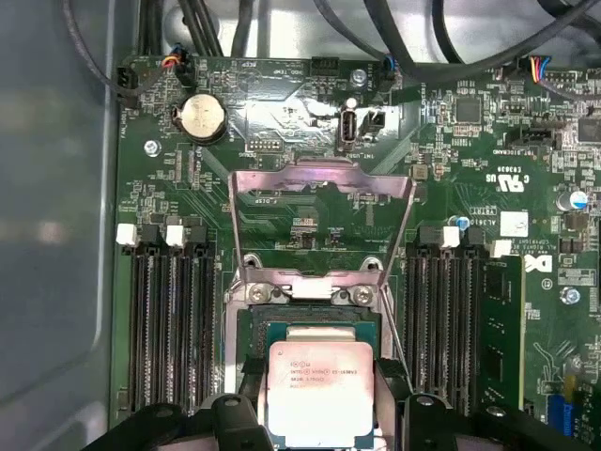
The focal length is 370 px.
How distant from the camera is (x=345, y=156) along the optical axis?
173 mm

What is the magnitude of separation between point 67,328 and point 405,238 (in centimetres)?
14.6

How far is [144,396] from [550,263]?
0.650ft

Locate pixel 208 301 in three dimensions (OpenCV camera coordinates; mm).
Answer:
(-41, 32, 169)

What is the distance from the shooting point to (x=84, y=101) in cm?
14.8

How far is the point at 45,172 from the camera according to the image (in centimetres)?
12.7

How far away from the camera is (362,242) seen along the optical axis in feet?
0.565

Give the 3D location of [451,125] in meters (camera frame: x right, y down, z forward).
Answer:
(0.072, -0.050, 0.174)

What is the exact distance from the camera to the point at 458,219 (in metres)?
0.166

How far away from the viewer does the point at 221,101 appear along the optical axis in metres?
0.168

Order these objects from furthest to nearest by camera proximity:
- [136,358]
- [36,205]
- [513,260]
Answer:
[136,358] → [513,260] → [36,205]

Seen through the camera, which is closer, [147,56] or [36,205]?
[36,205]

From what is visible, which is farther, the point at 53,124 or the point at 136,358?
the point at 136,358

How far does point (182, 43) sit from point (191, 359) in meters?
0.156

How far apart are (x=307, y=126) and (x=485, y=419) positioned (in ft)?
0.434

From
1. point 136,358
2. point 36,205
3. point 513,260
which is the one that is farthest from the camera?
point 136,358

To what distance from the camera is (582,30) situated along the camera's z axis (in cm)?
17.5

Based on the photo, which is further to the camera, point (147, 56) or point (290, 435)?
point (147, 56)

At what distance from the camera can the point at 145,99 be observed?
173 mm

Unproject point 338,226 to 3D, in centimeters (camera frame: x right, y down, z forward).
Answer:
(1.8, -0.2, 17.2)

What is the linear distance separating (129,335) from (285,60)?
14.6 centimetres

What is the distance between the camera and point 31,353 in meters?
0.122

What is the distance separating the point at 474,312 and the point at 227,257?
115mm
